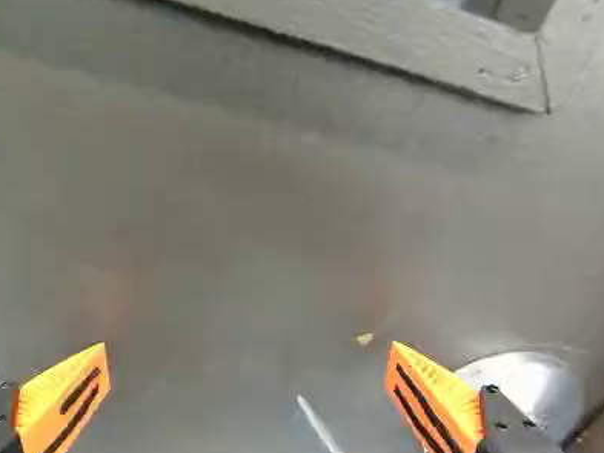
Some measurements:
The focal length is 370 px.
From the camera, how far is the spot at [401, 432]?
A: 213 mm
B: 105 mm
A
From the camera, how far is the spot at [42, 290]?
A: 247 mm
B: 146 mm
B
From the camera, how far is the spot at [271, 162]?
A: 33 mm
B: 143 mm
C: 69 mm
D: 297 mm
B
